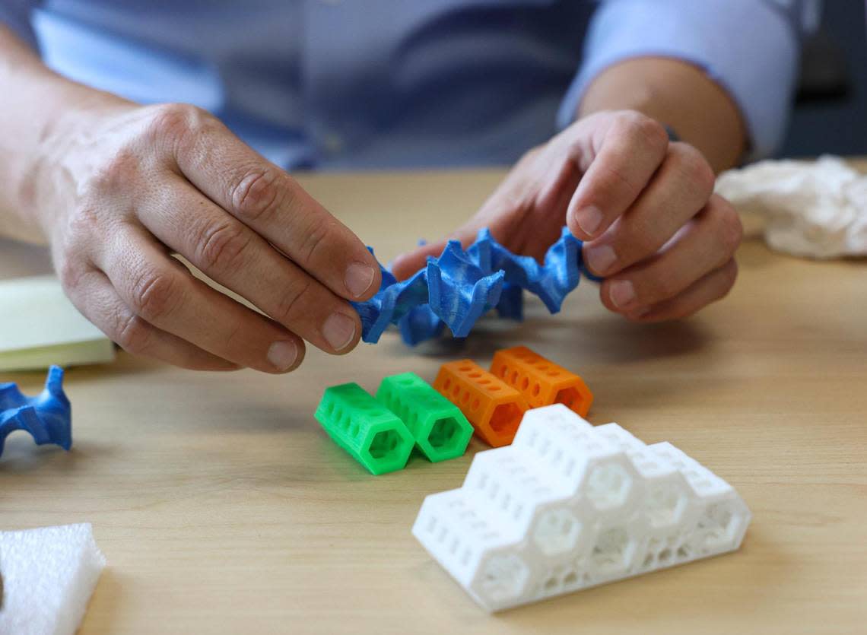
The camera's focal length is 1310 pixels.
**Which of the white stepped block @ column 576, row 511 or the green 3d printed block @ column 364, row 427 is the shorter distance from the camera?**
white stepped block

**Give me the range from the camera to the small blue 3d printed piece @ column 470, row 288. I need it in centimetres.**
50.9

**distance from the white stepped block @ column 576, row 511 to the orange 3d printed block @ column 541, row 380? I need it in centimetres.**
11.6

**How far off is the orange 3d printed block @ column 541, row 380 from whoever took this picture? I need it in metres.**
0.527

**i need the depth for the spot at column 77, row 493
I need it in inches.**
19.0

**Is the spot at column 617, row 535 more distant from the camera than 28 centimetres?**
Yes.

